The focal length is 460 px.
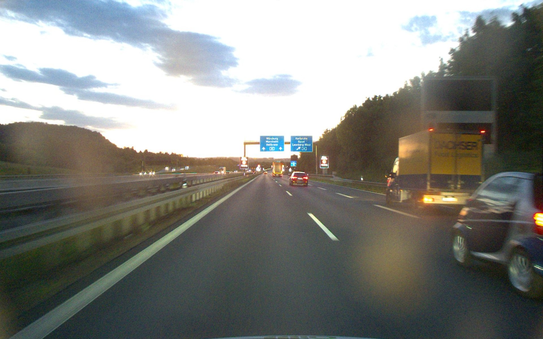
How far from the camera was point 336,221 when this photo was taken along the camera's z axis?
1391cm

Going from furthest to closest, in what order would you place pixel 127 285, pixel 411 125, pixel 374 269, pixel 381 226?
pixel 411 125, pixel 381 226, pixel 374 269, pixel 127 285

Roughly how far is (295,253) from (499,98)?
30382mm

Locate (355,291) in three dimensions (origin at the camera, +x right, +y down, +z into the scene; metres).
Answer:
(1.00, 1.50, 5.78)

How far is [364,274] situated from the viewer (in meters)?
6.71

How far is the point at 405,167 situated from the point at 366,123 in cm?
5377

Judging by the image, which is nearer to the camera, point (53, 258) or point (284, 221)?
point (53, 258)

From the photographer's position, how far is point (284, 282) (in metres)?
6.33

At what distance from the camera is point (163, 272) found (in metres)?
6.66

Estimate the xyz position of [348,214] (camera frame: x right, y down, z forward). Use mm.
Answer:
(2546, 1602, 15967)

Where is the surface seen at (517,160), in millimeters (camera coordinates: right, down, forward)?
(13525, -338, 25553)

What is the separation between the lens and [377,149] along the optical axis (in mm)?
62380

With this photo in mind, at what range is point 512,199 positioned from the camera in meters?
6.21

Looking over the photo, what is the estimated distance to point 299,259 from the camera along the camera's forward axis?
776 cm

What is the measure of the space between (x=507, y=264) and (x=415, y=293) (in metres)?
1.47

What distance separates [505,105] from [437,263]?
32.0m

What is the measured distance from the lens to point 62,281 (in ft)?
20.3

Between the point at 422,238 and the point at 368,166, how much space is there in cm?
6125

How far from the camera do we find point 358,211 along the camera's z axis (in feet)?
56.8

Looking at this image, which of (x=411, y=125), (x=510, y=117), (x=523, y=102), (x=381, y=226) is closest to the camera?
(x=381, y=226)

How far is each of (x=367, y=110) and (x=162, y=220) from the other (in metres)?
68.5

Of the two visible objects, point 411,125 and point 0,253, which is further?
point 411,125

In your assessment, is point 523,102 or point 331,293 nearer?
point 331,293
